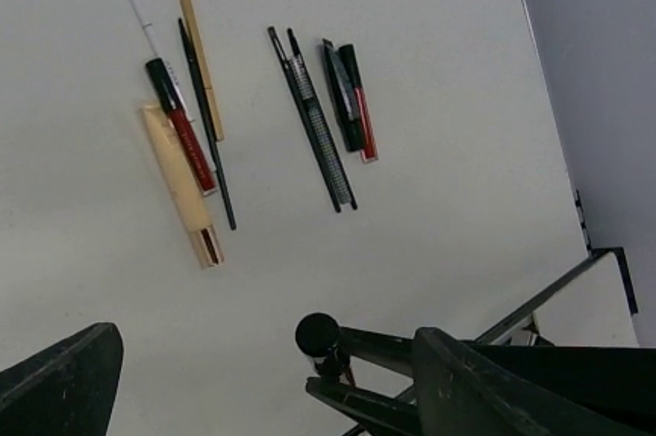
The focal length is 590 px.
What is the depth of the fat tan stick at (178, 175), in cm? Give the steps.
Physical span ≈ 12.4 cm
Endpoints: (149, 103), (215, 264)
Span in pixels = √((215 - 149)² + (264 - 103)²) = 174 px
Depth = focal length · physical span / span in pixels = 590 · 12.4 / 174 = 42.0 cm
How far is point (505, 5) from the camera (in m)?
0.643
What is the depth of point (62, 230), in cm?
39.1
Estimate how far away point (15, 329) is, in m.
0.374
